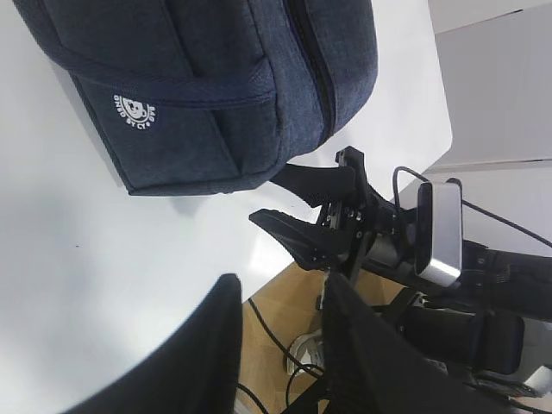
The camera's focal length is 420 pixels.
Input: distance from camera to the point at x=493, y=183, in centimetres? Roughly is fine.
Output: That's 143 cm.
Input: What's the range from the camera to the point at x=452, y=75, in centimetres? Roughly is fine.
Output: 125 cm, roughly.
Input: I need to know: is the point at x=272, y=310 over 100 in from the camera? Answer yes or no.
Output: no
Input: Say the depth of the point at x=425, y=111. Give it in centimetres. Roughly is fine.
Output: Around 80 cm.
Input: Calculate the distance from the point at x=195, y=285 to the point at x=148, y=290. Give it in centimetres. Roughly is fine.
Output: About 5 cm apart.
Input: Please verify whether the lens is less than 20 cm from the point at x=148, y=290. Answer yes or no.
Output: no
